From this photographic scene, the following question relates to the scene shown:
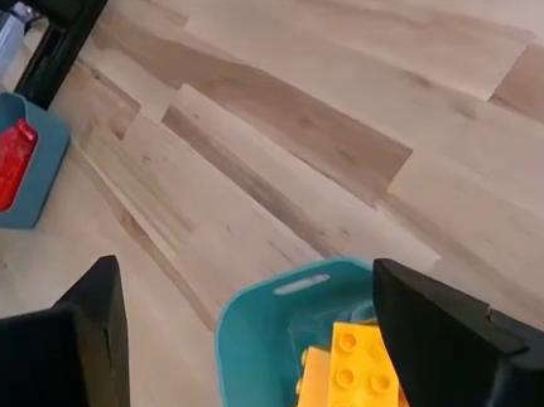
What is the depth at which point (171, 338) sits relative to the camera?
0.324 m

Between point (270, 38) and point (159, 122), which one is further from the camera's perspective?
point (159, 122)

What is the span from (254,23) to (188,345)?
0.906 feet

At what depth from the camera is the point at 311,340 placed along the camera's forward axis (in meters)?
0.259

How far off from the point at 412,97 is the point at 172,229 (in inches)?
8.52

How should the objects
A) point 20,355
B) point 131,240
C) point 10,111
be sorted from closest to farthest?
point 20,355 < point 131,240 < point 10,111

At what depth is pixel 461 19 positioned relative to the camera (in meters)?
0.259

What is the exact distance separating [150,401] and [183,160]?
0.201 metres

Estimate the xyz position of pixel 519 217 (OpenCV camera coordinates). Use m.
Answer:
(0.129, 0.007, 0.217)

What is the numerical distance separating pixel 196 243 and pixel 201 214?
2.4cm

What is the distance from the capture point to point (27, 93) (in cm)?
52.8

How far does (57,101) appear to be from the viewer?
52.2 centimetres

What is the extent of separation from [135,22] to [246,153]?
0.256 m

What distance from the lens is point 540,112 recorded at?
0.224 metres

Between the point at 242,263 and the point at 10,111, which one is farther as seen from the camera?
the point at 10,111

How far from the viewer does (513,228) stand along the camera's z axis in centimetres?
21.7

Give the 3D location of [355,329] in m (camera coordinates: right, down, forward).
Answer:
(0.040, 0.061, 0.198)

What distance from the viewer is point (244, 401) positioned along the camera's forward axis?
0.727ft

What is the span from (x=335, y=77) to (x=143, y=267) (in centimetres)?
22.7

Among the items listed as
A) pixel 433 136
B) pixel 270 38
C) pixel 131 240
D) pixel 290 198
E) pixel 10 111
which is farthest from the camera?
pixel 10 111

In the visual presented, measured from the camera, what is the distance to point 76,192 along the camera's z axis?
44.8 centimetres

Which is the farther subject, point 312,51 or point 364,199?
point 312,51

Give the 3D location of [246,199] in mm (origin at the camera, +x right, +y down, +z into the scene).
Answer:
(-20, -3, 317)
